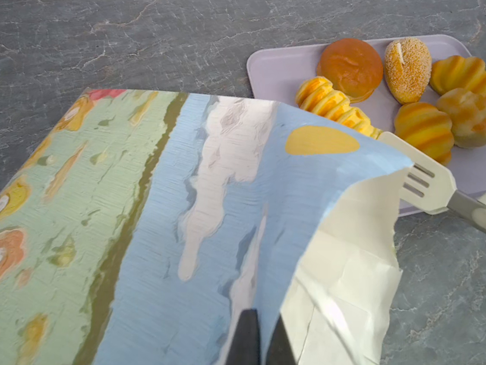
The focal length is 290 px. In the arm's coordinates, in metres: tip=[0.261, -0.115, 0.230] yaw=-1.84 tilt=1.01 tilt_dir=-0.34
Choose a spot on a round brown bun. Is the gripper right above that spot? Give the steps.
Round brown bun: at (350, 66)
Where the gripper would land: (225, 342)
Offset right in the picture: about 0.156 m
Offset up in the picture: about 0.303 m
Picture right, in the arm's axes = (cos(yaw), sin(yaw)) = (cos(-1.84), sin(-1.84)) = (-0.266, -0.964)
Picture up, in the arm's axes = (-sin(yaw), cos(yaw)) = (0.964, -0.266)
Move = offset right * picture right + offset up * picture up = 0.156 * (-0.266, -0.964) + 0.303 * (0.964, -0.266) = (0.251, -0.231) m
New position = tip + move = (0.261, -0.115) + (0.251, -0.231) = (0.512, -0.346) m
Distance to move = sqrt(0.251^2 + (-0.231)^2) = 0.341 m
Lined up (within 0.02 m)? 0.341 >= 0.02, so no
